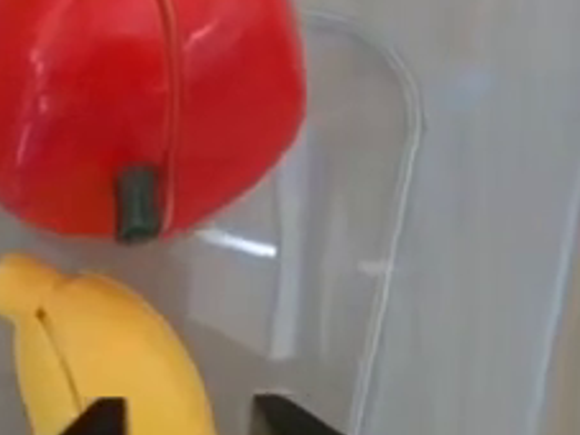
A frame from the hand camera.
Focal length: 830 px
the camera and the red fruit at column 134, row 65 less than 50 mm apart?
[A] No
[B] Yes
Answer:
A
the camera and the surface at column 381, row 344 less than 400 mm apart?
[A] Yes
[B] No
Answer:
A
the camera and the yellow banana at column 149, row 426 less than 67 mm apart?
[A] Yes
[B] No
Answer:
B
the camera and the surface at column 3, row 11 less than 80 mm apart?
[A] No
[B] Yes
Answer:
A
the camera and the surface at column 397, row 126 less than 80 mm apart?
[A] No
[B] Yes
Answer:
A
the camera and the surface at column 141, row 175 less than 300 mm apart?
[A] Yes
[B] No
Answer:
A
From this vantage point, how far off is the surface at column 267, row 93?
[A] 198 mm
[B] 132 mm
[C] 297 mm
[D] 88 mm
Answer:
B
